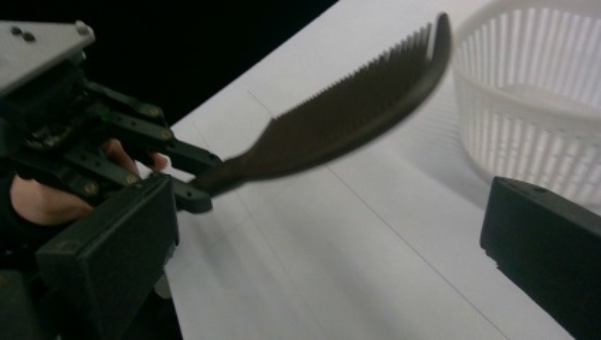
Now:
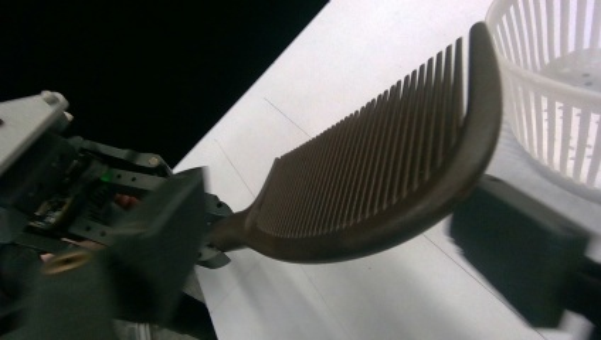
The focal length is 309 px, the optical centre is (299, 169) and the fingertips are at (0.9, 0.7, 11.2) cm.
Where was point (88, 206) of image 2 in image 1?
[84, 141]
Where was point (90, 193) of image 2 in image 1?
[88, 129]
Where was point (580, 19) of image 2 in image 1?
[531, 52]
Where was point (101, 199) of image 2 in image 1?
[96, 138]
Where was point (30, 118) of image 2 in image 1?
[60, 41]
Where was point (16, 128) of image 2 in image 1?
[45, 46]
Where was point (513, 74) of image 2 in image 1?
[467, 82]
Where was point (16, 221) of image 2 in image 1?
[14, 137]
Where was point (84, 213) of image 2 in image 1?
[80, 145]
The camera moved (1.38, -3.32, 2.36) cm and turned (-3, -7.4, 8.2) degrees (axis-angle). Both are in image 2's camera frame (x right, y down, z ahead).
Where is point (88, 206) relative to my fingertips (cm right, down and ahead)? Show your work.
Same point in image 1: (84, 141)
Lens distortion: small
Corrected for the turn = (84, 141) rotated by (3, 7.4, -8.2) degrees = (135, 153)
Shift in y = 153 − 206 = -53 px
Pixels from centre = 153 − 169 = -16 px
Depth = (focal length × move down − pixels from centre × move ahead) / shift = (309 × (-3.32) − (-16) × 2.36) / (-53) = (-1025.88 − (-37.76)) / (-53) = -988.12 / (-53) = 18.6 cm
Right of the camera = (x − centre x) × depth / focal length = (88 − 299) × 18.6 / 309 = -12.7 cm
Down from the camera = (y − centre y) × depth / focal length = (206 − 169) × 18.6 / 309 = 2.2 cm
Offset = (right, down, depth) − fingertips = (-12.7, 2.2, 18.6) − (0.9, 0.7, 11.2) = (-13.6, 1.5, 7.4) cm
Between the fingers? no
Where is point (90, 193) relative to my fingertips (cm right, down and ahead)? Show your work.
Same point in image 1: (88, 129)
Lens distortion: small
Corrected for the turn = (88, 129) rotated by (3, 7.4, -8.2) degrees = (137, 142)
Shift in y = 142 − 193 = -51 px
Pixels from centre = 142 − 169 = -27 px
Depth = (focal length × move down − pixels from centre × move ahead) / shift = (309 × (-3.32) − (-27) × 2.36) / (-51) = (-1025.88 − (-63.72)) / (-51) = -962.16 / (-51) = 18.9 cm
Right of the camera ≈ -13.0 cm
Down from the camera ≈ 1.5 cm
Offset = (right, down, depth) − fingertips = (-13.0, 1.5, 18.9) − (0.9, 0.7, 11.2) = (-13.9, 0.8, 7.7) cm
Between the fingers? no
